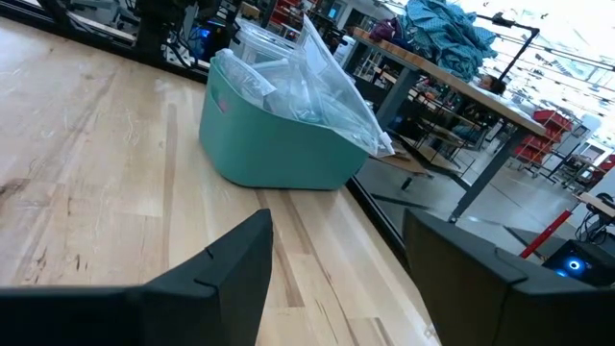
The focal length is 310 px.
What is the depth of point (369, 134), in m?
0.372
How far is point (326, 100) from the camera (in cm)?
38.7
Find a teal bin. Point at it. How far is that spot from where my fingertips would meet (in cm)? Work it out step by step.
Where the fingertips would meet: pixel (335, 224), depth ≈ 10.9 cm
Teal bin: pixel (270, 152), depth ≈ 39.5 cm
Forward = object depth - fingertip depth = 39.5 - 10.9 = 28.6 cm
Right of the fingertips ≈ -5.5 cm
Down from the fingertips ≈ -4.2 cm
Total distance = sqrt(forward^2 + right^2 + down^2) = sqrt(28.6^2 + (-5.5)^2 + (-4.2)^2) = 29.4 cm
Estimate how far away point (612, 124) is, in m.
3.704
